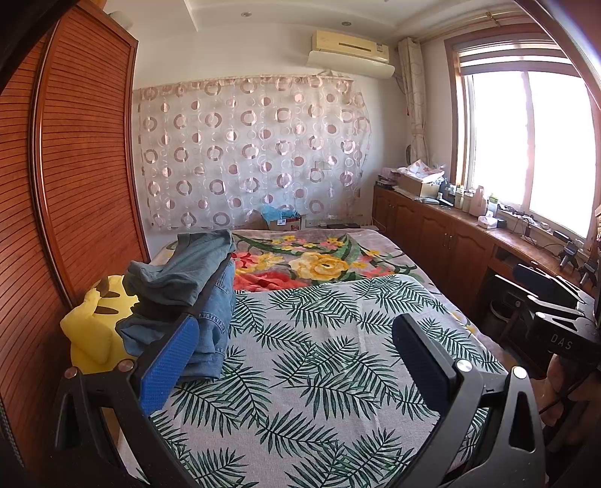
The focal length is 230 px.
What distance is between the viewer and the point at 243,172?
6.513 ft

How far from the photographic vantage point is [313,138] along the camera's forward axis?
196.6 cm

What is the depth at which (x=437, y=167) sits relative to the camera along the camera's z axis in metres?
1.787

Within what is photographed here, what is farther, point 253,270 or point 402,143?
point 402,143

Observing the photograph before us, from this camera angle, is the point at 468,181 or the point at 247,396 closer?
the point at 247,396

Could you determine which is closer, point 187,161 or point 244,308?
point 244,308

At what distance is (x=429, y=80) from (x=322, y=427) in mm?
2621

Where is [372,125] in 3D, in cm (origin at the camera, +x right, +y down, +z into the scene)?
(78.8, -129.9, 200.7)

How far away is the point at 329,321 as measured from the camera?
44.4cm

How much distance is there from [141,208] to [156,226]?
237mm

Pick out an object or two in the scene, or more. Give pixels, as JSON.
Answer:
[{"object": "yellow plush", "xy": [92, 330]}]

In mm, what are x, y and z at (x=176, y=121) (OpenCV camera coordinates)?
(-1058, -1191, 1651)

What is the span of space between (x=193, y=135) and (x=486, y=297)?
2628mm

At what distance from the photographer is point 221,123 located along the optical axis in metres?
1.760

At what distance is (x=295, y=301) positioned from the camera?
502 millimetres

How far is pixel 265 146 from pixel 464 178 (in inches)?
72.48

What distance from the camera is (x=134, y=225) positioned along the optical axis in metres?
1.063

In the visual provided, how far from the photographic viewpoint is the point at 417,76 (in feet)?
4.943
